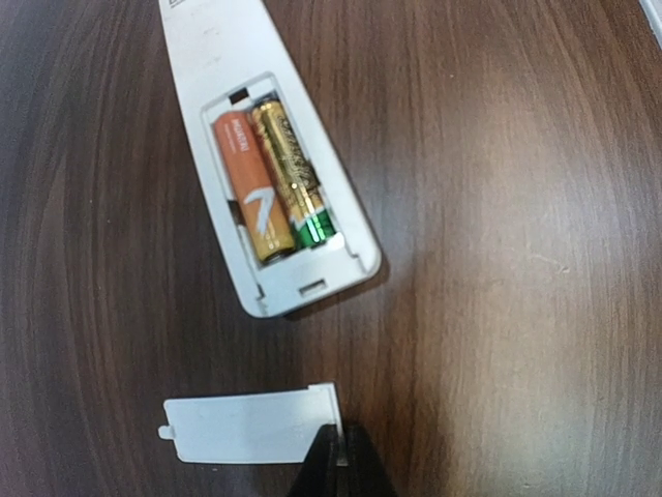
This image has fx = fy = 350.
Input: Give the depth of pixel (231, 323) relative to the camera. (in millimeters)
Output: 104 mm from the camera.
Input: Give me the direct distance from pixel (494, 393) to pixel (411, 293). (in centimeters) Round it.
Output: 4 cm or so.
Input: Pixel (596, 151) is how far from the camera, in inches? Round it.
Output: 4 in, roughly.
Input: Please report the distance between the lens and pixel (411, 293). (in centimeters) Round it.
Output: Looks like 10 cm.
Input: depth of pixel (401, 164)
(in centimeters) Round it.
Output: The depth is 10 cm.
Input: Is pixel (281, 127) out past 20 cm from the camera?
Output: Nope.
